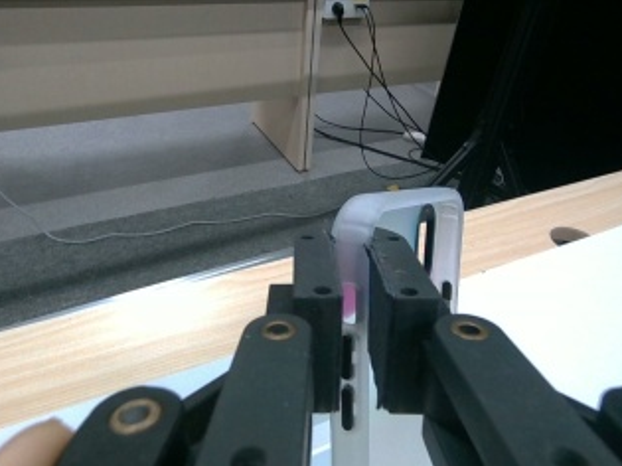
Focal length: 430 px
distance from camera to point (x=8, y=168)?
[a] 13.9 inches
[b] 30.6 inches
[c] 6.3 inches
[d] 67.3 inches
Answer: d
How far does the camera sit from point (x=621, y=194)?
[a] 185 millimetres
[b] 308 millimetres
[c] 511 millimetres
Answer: c
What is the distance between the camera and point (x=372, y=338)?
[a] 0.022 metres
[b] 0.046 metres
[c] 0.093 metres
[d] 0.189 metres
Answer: c
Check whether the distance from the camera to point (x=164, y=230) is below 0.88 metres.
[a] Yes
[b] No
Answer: b
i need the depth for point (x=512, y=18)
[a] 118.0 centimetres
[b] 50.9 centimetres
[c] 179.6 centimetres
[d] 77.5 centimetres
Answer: a
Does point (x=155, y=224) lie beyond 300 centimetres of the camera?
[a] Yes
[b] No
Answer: b
